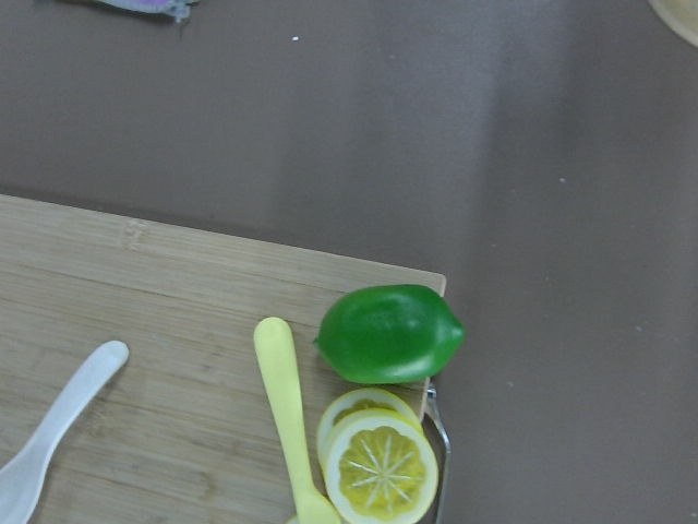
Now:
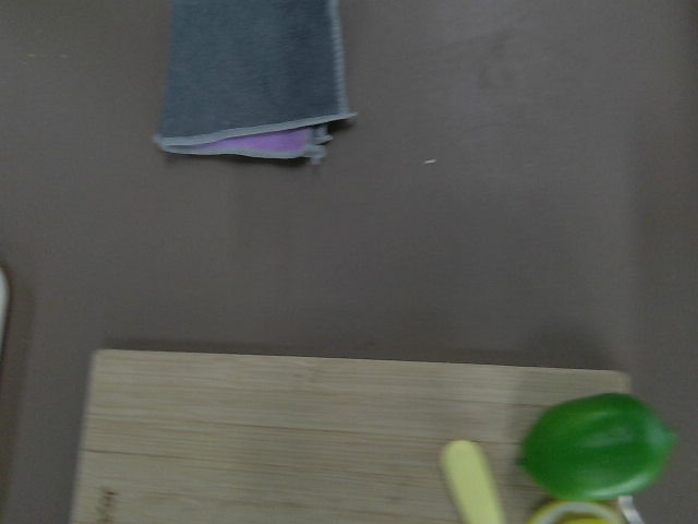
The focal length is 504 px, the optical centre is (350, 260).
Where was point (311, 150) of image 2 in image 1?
[177, 7]
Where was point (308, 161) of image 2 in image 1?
[172, 19]
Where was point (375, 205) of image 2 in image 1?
[236, 75]
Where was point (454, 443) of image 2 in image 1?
[266, 320]
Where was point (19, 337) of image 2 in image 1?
out of view
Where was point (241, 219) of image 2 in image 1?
[97, 73]
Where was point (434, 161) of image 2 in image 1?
[304, 35]
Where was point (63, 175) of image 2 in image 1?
out of view
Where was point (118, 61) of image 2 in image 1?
out of view
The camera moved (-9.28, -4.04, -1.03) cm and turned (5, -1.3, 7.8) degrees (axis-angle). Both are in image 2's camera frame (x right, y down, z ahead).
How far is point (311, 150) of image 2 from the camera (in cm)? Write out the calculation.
In image 1: (177, 7)
Lens distortion: small
Corrected for the turn = (177, 7) rotated by (-5, 1.3, -7.8) degrees = (167, 85)
Shift in x = 167 − 311 = -144 px
Pixels from centre = 167 − 350 = -183 px
Depth = (focal length × move right − pixels from centre × move ahead) / shift = (504 × (-9.28) − (-183) × (-1.03)) / (-144) = (-4677.12 − 188.49) / (-144) = -4865.61 / (-144) = 33.8 cm
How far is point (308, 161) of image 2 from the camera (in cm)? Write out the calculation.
In image 1: (172, 19)
Lens distortion: small
Corrected for the turn = (172, 19) rotated by (-5, 1.3, -7.8) degrees = (164, 97)
Shift in x = 164 − 308 = -144 px
Pixels from centre = 164 − 350 = -186 px
Depth = (focal length × move right − pixels from centre × move ahead) / shift = (504 × (-9.28) − (-186) × (-1.03)) / (-144) = (-4677.12 − 191.58) / (-144) = -4868.7 / (-144) = 33.8 cm
